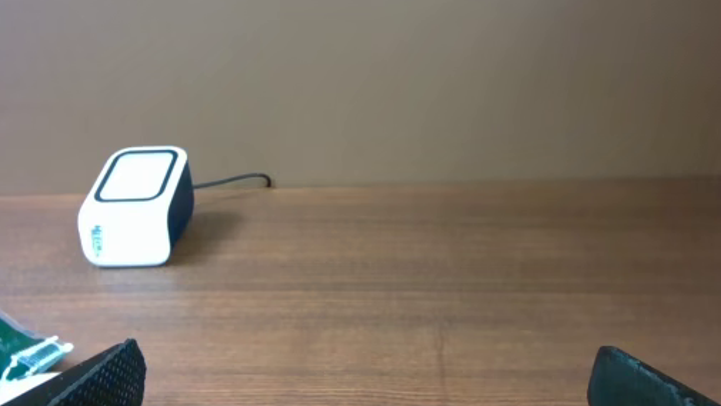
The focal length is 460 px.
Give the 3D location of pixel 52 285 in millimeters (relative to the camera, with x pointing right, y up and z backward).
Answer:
(-297, -79, -449)

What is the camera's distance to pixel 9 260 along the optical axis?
493 mm

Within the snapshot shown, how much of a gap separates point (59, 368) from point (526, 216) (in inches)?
18.66

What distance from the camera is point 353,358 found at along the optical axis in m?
0.347

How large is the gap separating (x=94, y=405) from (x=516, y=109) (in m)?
0.589

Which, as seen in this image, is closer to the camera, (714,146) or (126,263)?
(126,263)

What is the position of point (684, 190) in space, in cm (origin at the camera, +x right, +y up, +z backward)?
(41.9, 1.6, -58.7)

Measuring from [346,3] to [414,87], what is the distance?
0.130m

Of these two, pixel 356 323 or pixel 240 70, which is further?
pixel 240 70

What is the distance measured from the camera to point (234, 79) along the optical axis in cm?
57.8

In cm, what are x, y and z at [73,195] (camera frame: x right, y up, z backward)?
(-39.6, 1.1, -64.1)

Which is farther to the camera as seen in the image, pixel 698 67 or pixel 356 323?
pixel 698 67

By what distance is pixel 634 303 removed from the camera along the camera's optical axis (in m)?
0.392

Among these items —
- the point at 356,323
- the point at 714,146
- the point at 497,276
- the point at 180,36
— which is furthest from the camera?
the point at 714,146

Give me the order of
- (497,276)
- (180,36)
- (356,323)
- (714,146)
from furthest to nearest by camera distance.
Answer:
(714,146), (180,36), (497,276), (356,323)

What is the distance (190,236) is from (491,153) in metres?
0.393

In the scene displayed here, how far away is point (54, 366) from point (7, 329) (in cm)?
5.9

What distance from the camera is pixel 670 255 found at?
45.6 cm

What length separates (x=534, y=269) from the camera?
443 mm

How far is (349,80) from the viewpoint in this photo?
0.577 metres

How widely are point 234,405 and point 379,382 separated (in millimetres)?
99

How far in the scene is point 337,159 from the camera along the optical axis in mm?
624

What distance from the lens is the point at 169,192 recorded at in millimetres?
471
